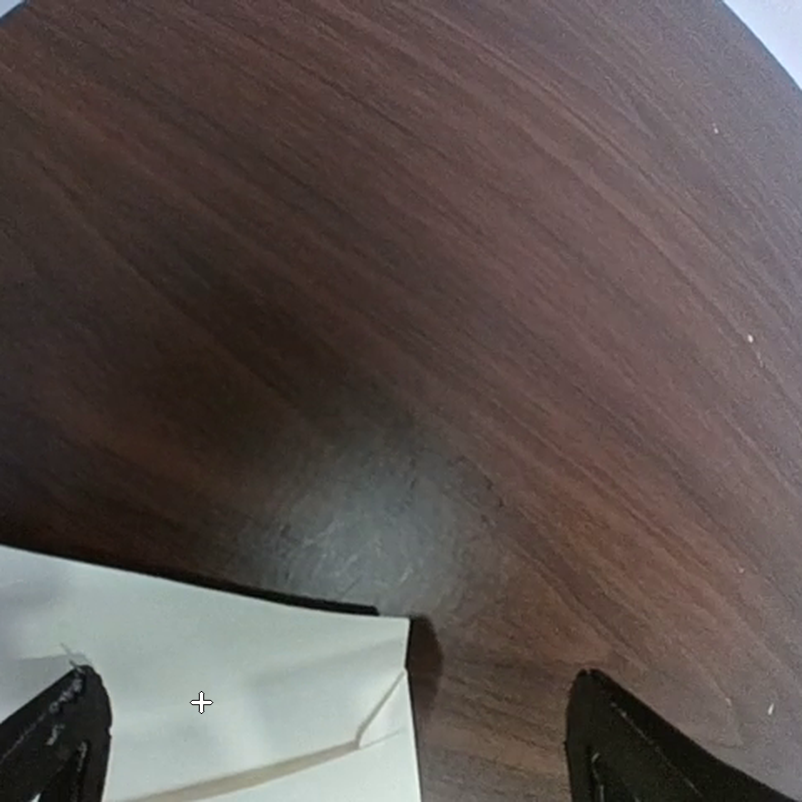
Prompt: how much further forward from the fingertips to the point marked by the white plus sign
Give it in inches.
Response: 0.4

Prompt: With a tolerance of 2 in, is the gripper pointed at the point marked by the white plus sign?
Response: Yes.

